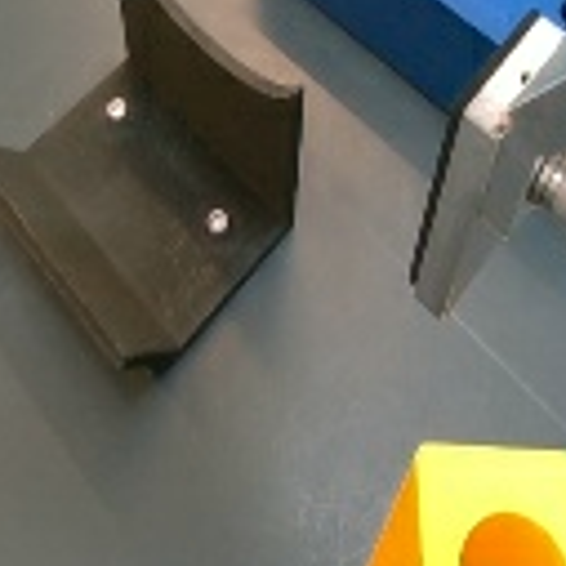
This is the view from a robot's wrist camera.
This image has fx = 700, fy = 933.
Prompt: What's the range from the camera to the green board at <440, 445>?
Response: Not in frame.

Prompt: I want to know how far the fixture at <140, 207> is from the camera.
Response: About 337 mm.

